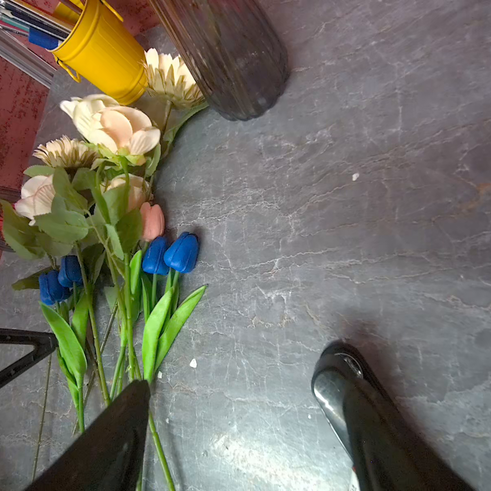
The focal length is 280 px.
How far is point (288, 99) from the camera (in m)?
0.311
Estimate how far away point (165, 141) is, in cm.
37.2
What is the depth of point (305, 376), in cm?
24.1
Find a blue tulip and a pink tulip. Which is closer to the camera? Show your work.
Blue tulip: at (180, 256), depth ≈ 30.0 cm
Pink tulip: at (153, 217), depth ≈ 34.3 cm
Compare the depths: 30.0 < 34.3
Closer: blue tulip
